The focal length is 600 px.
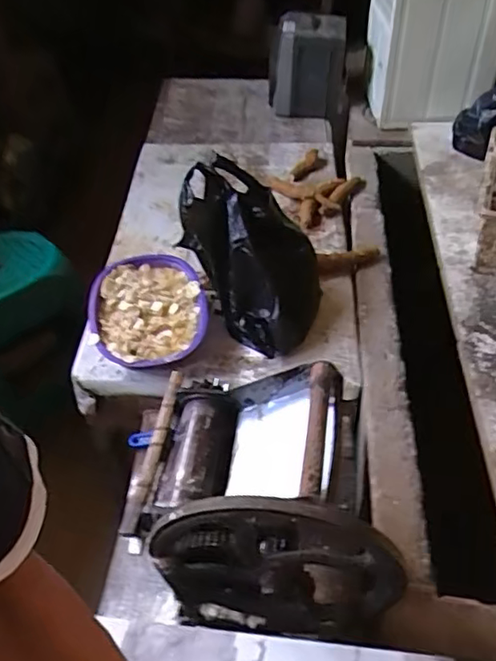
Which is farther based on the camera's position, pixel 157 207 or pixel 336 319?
pixel 157 207

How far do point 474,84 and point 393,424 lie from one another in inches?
52.77

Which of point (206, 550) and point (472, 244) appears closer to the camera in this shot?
point (206, 550)

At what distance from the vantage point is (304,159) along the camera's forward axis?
60.07 inches

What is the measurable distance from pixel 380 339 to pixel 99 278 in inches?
22.45

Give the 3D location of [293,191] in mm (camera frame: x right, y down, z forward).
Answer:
(114, -346, 1486)

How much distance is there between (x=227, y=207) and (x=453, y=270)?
0.53 metres

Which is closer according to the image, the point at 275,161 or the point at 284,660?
the point at 284,660

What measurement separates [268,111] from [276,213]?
2.894 ft

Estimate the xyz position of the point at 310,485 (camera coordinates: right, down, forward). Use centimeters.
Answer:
(6.0, 14.8, 56.8)

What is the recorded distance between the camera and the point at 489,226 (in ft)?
3.85

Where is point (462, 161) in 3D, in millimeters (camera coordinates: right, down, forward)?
(576, -454, 1598)

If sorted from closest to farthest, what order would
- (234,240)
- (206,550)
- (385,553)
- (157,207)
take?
(385,553), (206,550), (234,240), (157,207)

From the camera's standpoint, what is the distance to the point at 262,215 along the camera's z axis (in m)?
1.07

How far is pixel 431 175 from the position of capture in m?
1.52

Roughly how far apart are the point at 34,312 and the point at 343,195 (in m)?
0.85

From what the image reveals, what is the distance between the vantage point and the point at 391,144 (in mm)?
1671

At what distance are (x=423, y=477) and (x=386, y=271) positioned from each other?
0.47 metres

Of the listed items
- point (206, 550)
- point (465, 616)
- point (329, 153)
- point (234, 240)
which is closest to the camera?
point (206, 550)

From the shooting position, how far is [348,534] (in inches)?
21.06

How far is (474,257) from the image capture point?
125.8cm

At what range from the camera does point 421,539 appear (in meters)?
0.87

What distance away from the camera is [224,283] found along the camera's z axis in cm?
108.7
